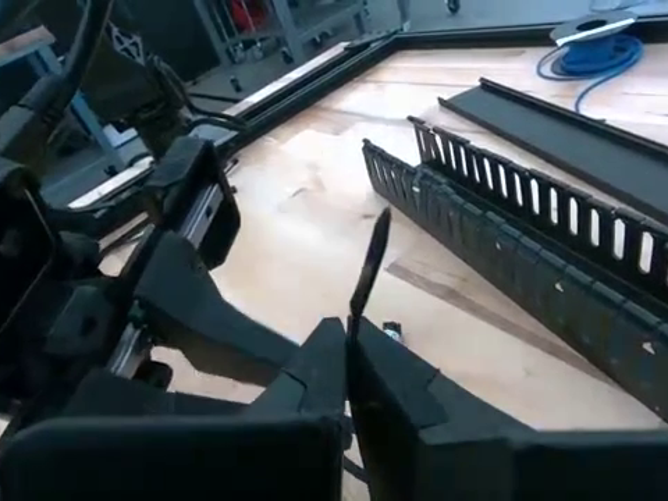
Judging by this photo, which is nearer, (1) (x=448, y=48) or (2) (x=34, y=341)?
(2) (x=34, y=341)

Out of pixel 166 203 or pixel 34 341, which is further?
pixel 166 203

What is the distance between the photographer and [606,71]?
431 millimetres

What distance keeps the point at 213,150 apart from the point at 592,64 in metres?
0.403

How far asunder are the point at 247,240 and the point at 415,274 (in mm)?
166

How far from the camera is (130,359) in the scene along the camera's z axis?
0.146 meters

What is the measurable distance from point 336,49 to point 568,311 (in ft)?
2.318

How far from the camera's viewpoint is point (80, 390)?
0.399ft

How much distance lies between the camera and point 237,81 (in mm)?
3568

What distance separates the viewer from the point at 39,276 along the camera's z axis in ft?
0.438

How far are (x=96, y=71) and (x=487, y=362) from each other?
0.438m

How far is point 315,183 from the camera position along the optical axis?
0.439 meters

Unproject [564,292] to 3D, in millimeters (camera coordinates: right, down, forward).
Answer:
(102, 19, 209)

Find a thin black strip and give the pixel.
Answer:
(369, 272)

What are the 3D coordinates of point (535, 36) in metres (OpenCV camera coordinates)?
(0.227, -0.243, 0.527)

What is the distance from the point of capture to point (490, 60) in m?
0.541

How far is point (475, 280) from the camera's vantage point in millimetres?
279

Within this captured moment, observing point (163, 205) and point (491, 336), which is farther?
point (491, 336)
